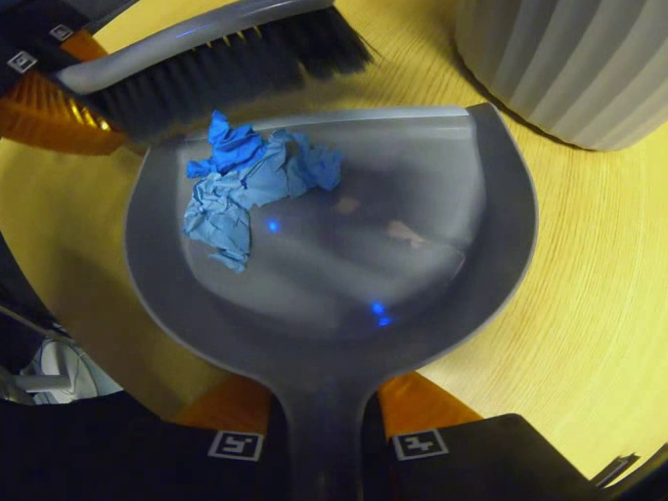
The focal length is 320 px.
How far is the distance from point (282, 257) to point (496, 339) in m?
0.11

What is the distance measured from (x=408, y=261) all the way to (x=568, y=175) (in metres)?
0.12

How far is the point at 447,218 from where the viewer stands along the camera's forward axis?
0.464 feet

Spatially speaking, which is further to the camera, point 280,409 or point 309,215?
point 309,215

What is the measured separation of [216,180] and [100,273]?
11.4cm

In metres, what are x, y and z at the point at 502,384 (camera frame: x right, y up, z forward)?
(0.085, -0.079, 0.129)

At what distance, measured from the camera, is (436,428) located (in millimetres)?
72

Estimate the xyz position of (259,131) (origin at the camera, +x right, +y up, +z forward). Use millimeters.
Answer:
(-38, 69, 148)

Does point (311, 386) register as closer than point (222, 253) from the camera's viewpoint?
Yes

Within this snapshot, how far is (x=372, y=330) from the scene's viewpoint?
13.6cm

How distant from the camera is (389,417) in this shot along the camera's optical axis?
0.09 m

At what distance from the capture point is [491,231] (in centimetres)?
13.5

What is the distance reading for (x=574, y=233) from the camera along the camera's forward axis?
13.8 cm

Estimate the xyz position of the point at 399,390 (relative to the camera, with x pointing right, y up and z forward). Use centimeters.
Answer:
(2.4, -5.8, 10.2)

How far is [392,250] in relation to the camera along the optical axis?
0.14 meters

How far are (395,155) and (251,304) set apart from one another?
0.357 feet

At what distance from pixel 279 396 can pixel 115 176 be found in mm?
196

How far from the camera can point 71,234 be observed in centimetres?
17.4

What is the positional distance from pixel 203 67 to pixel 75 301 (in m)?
0.20

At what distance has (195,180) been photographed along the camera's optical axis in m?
0.15

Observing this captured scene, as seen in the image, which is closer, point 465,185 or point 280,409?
point 280,409
